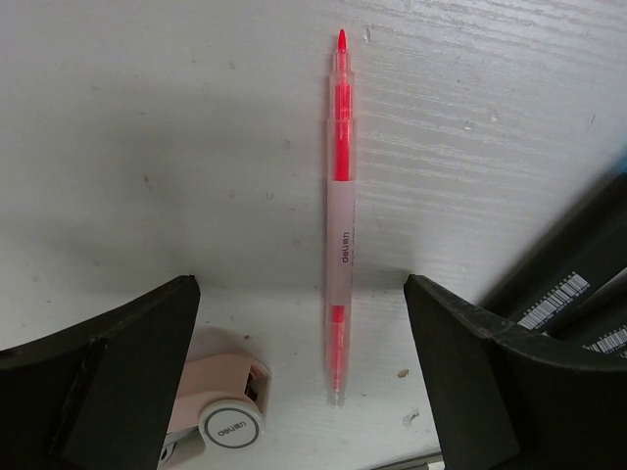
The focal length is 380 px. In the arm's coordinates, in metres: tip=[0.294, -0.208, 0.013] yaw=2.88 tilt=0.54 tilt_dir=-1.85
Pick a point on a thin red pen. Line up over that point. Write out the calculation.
Thin red pen: at (340, 181)
Where the gripper would land: (301, 280)
Gap right in the picture ~ 0.014 m
Gap up in the picture ~ 0.040 m
Picture right, in the arm's axes = (cos(yaw), sin(yaw)) = (cos(2.88), sin(2.88)) = (-0.966, 0.259)
Picture up, in the arm's axes = (-sin(yaw), cos(yaw)) = (-0.259, -0.966)
Move = gap right * picture right + gap up * picture up = 0.014 * (-0.966, 0.259) + 0.040 * (-0.259, -0.966) = (-0.024, -0.035) m
Target = tip + move = (0.294, -0.208) + (-0.024, -0.035) = (0.270, -0.243) m
Distance to move = sqrt((-0.024)**2 + (-0.035)**2) = 0.042 m
Lined up already (within 0.02 m)? 0.042 >= 0.02, so no
